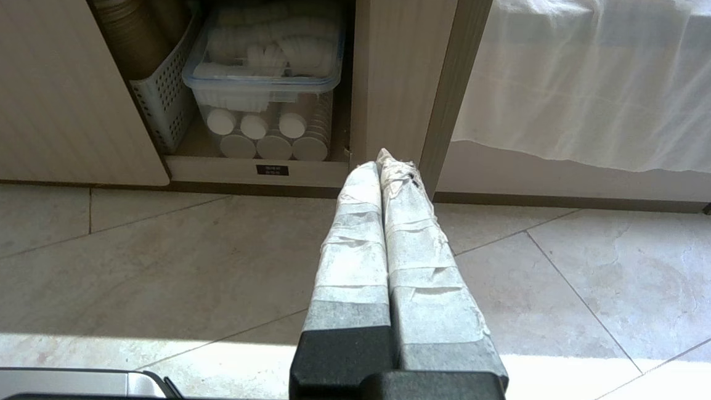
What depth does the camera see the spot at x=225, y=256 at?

84.9cm.

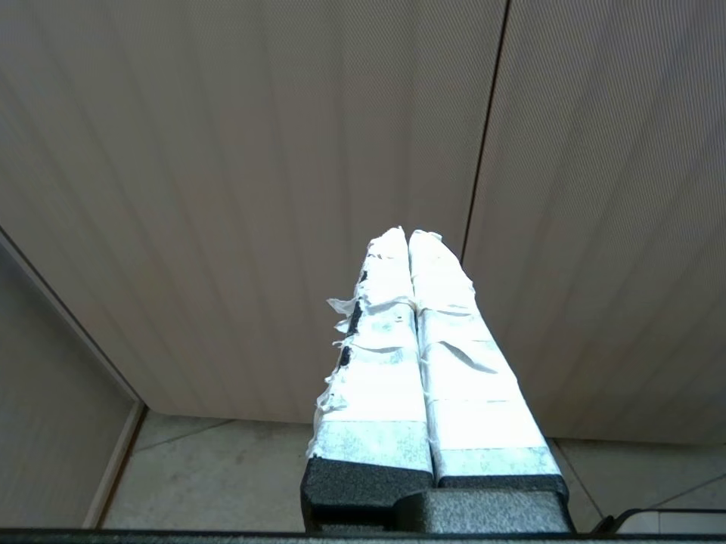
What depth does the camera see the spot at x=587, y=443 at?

76.2cm.

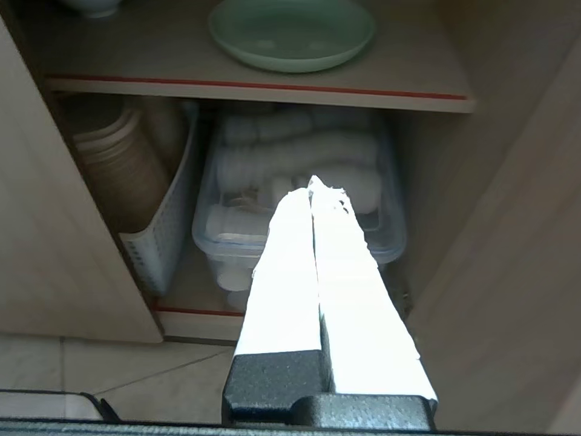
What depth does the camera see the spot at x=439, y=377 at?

49.6cm.

